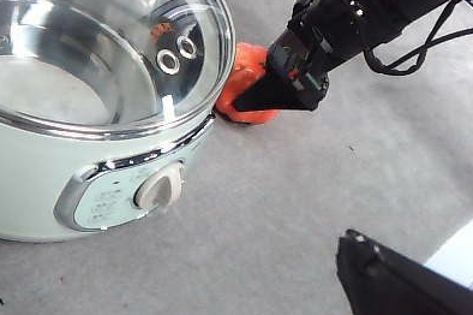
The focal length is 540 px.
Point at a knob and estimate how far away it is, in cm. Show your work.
Position in the image: (161, 188)
Opposite edges: (136, 205), (182, 176)
Span in the image = √((182 - 136)² + (205 - 176)²) = 54 px
Real span ≈ 3.4 cm
Distance = focal length · real span / span in the image = 540 · 3.4 / 54 = 34.0 cm
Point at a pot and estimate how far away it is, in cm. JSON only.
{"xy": [41, 46], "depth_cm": 47.7}
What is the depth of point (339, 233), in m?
0.500
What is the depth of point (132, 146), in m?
0.307
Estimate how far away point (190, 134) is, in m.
0.339
